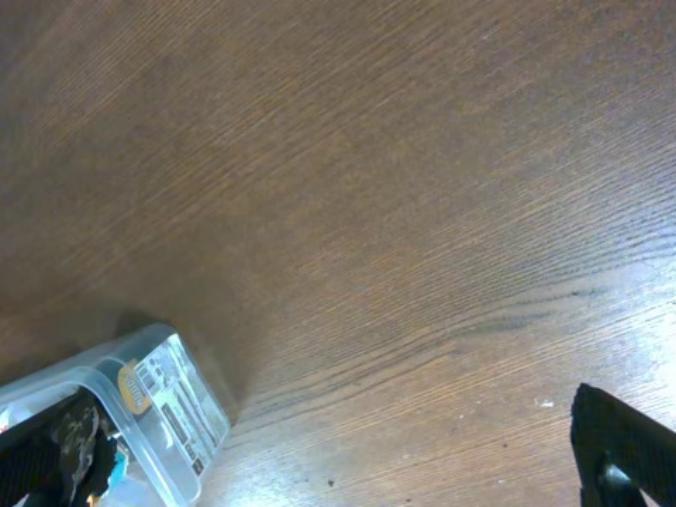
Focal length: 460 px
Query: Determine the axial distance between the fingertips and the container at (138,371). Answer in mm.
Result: roughly 161 millimeters
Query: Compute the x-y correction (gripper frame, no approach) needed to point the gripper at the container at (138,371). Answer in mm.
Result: left by 115 millimeters, then down by 119 millimeters
